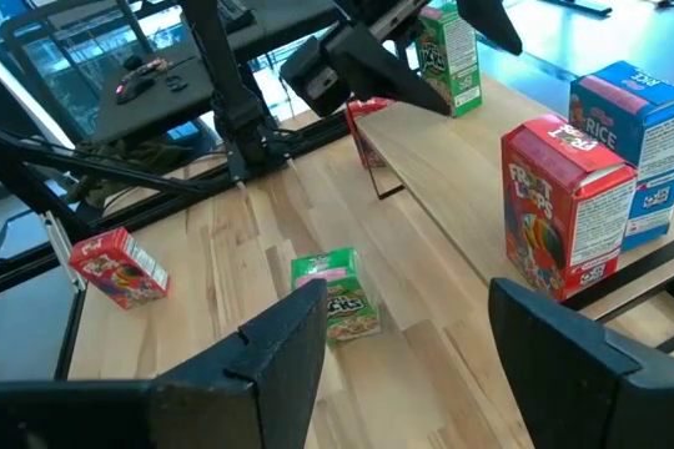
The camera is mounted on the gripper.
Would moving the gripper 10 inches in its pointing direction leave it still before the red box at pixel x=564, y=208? No
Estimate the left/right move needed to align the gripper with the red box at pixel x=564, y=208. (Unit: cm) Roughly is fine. Right: 10 centimetres
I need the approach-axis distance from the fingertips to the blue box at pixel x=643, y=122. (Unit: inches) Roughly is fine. About 6 inches
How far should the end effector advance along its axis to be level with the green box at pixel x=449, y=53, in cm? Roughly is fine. About 40 centimetres
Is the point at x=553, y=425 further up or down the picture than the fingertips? Down
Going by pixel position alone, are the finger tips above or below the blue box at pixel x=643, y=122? Below
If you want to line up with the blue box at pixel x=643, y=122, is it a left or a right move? Right
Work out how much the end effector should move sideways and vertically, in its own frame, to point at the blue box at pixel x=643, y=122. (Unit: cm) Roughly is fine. Right: 15 centimetres and up: 3 centimetres
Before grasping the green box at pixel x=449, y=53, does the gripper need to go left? No
